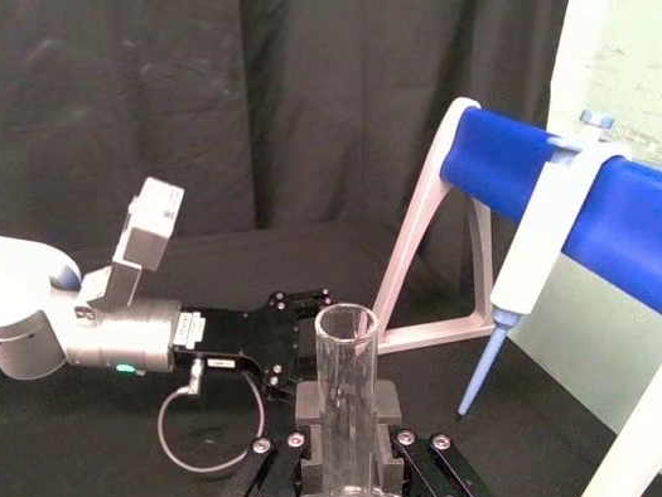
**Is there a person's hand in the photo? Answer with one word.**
No

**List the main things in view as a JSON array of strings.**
["robot arm", "robot gripper", "clear glass tube", "pipette", "stand", "cable", "black curtain"]

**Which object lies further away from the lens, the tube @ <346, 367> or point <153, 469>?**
Point <153, 469>.

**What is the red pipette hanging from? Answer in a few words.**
The pipette is white and blue, not red; it hangs from a blue-and-white stand.

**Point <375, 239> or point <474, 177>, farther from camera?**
Point <375, 239>.

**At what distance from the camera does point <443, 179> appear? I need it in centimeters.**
47.8 cm.

